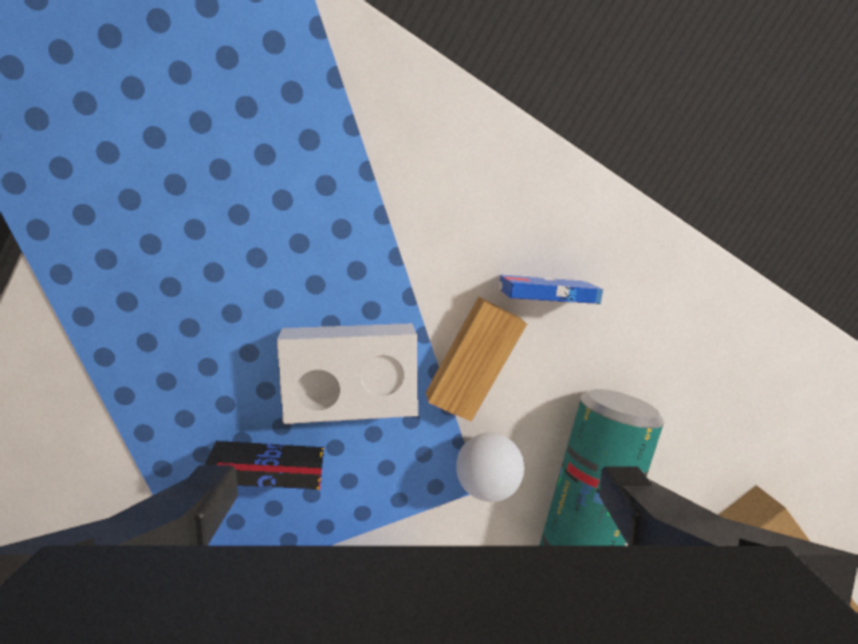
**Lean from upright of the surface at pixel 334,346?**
90°

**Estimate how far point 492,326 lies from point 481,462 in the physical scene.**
84 mm

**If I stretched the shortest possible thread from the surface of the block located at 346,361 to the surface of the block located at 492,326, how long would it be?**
8 mm

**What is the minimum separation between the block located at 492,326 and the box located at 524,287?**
10 mm

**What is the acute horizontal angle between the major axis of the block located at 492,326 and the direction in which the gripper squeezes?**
62°

